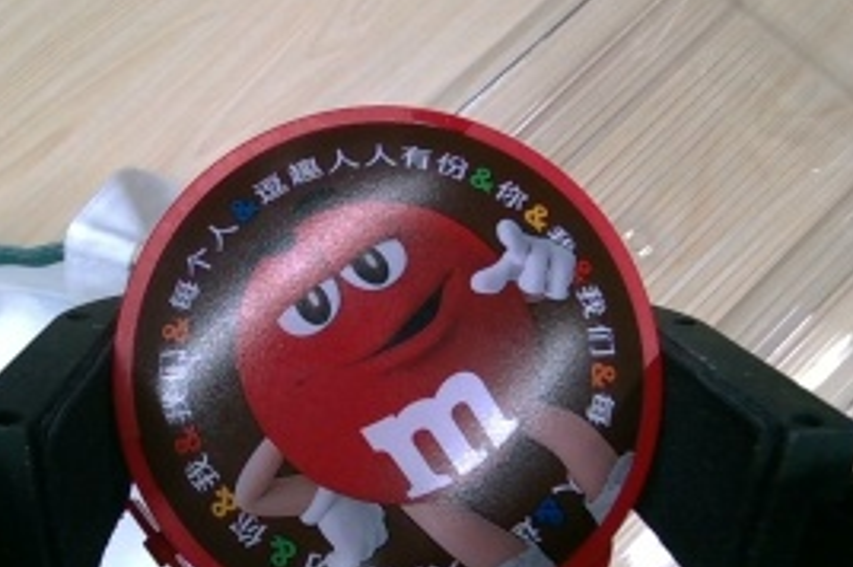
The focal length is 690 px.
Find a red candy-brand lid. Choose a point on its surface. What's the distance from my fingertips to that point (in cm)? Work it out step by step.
Where the fingertips would meet: pixel (389, 356), depth ≈ 11.2 cm
Red candy-brand lid: pixel (386, 383), depth ≈ 8.4 cm
Forward = object depth - fingertip depth = 8.4 - 11.2 = -2.8 cm
Right of the fingertips ≈ -0.3 cm
Down from the fingertips ≈ 0.3 cm
Distance = √(forward² + right² + down²) = √((-2.8)² + (-0.3)² + 0.3²) = 2.8 cm
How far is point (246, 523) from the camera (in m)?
0.08
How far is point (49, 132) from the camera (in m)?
0.33
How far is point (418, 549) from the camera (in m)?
0.08
